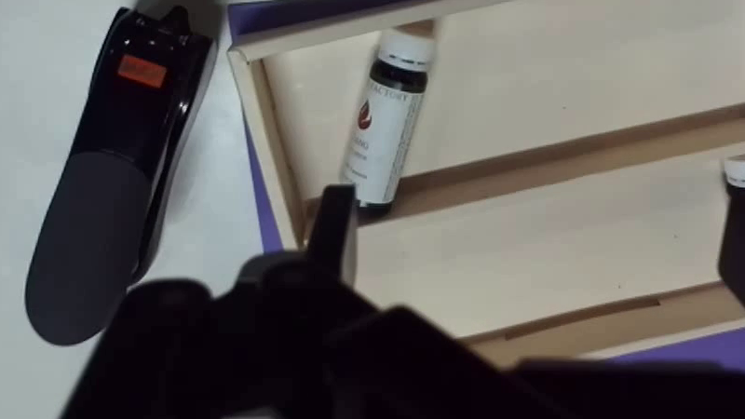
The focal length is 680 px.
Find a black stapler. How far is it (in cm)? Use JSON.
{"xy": [114, 179], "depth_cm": 23.5}
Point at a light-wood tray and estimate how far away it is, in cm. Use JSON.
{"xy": [589, 67], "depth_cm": 30.2}
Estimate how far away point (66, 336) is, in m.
0.251
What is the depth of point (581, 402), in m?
0.088
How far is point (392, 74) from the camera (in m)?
0.272
